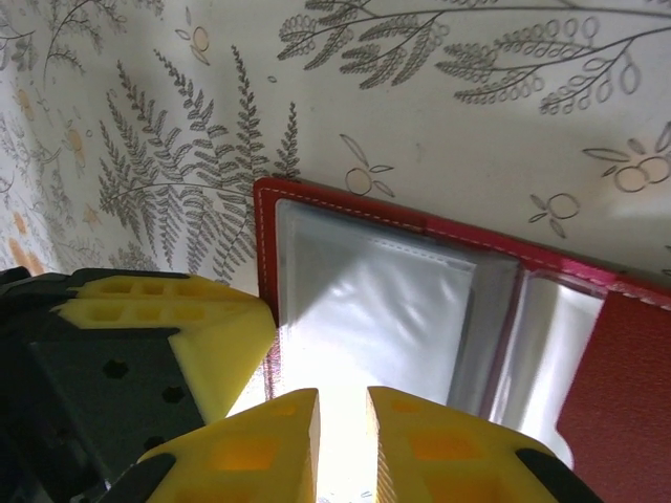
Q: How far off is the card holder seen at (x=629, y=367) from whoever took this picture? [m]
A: Roughly 0.083 m from the viewpoint.
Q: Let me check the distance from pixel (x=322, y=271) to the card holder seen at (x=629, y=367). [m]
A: I get 0.075 m.
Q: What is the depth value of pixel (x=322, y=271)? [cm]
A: Around 11.8 cm.
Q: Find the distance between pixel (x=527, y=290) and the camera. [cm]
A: I'd estimate 9.2 cm.
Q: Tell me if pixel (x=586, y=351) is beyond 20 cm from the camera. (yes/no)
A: No
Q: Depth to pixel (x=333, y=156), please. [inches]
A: Approximately 4.6 in.
